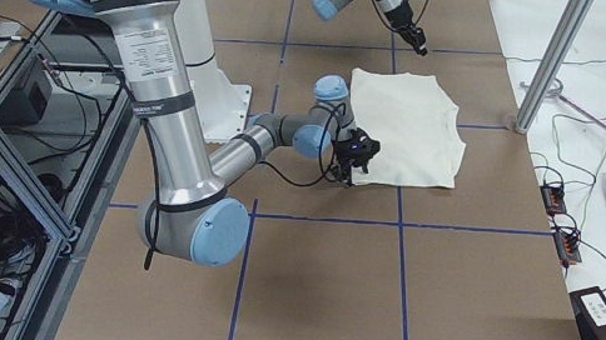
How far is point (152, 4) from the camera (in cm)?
59.8
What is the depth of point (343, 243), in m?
1.21
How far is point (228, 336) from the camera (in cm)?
105.9
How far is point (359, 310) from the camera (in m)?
1.10
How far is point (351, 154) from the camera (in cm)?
113.8
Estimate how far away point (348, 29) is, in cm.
178.2
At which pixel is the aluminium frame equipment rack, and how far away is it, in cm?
(14, 190), 182.3 cm
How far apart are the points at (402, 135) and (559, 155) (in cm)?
55.5
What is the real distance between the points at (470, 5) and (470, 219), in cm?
110.1
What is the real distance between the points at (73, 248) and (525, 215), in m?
1.95
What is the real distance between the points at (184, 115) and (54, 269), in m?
1.76
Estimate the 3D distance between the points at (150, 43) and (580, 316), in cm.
109.4
